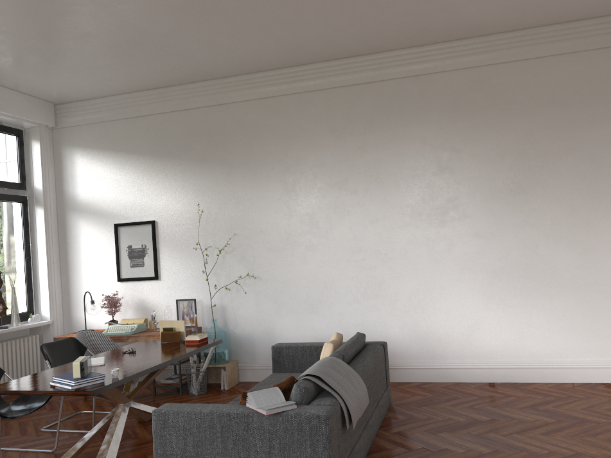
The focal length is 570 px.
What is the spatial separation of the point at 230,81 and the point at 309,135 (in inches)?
51.7

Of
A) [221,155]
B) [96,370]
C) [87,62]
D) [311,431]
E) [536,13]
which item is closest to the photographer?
[311,431]

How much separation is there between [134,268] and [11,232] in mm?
1734

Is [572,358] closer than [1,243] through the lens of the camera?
Yes

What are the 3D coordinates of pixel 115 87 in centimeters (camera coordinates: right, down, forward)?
(-254, -189, 765)

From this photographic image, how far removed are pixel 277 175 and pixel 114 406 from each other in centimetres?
339

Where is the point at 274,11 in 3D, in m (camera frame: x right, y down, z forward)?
(-0.30, -2.12, 5.58)

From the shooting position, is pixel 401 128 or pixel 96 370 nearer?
pixel 96 370

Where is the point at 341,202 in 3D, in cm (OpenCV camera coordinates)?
(45, -33, 709)

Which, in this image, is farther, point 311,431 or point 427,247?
point 427,247

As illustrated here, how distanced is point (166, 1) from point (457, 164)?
364 centimetres

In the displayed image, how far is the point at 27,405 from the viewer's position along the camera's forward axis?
4957 millimetres

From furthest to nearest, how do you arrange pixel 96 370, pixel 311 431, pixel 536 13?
pixel 536 13
pixel 96 370
pixel 311 431

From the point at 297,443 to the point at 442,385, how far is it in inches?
136

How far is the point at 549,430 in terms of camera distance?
15.7ft

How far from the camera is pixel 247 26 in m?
5.92

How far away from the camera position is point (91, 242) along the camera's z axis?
8075 mm

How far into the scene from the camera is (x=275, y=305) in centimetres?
730

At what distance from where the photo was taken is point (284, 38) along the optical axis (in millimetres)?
6322

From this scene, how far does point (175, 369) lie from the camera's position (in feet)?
24.5

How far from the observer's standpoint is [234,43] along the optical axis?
635cm

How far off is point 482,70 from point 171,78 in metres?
3.87

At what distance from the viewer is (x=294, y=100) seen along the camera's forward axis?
728 cm
